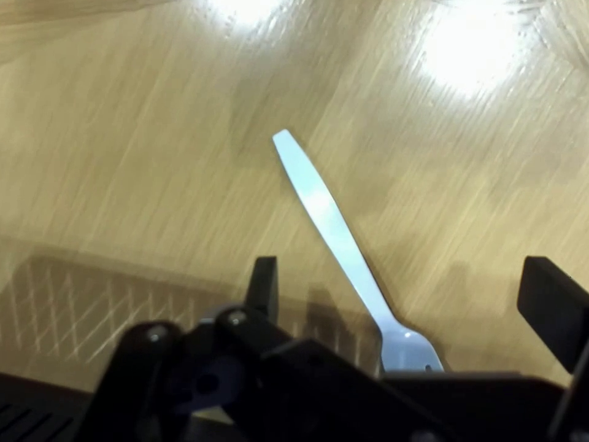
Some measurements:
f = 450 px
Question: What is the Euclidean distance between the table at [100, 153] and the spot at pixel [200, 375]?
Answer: Around 5.5 inches.

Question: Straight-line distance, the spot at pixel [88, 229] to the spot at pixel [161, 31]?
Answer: Looks like 3.9 inches.

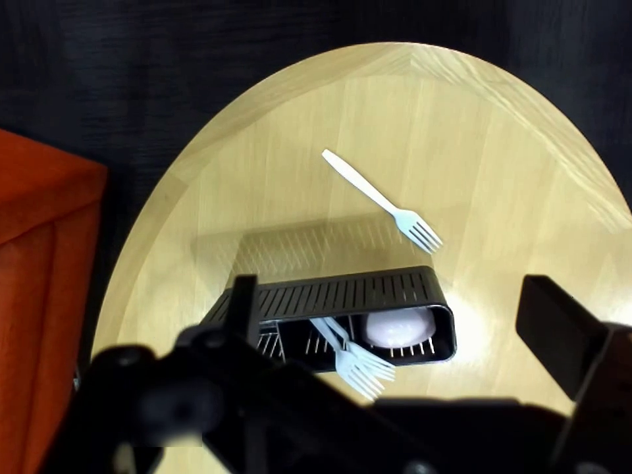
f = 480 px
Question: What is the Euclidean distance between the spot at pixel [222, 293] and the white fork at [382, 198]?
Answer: Around 8.6 inches.

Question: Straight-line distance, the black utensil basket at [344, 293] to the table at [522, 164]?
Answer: Looks like 9.1 inches.

